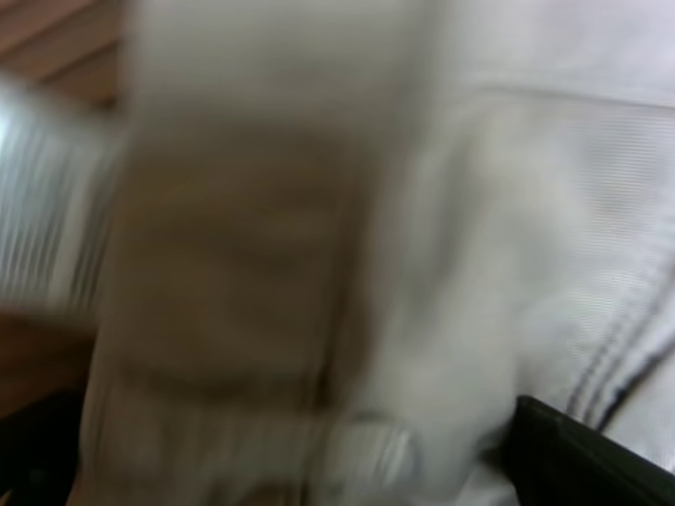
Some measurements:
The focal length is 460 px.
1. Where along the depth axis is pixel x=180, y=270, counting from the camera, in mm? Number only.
87
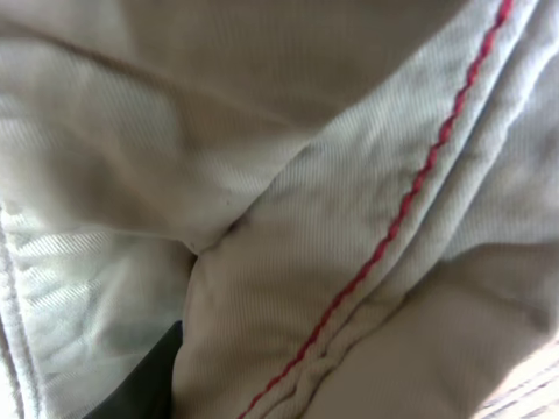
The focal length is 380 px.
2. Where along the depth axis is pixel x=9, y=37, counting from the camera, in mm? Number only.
95
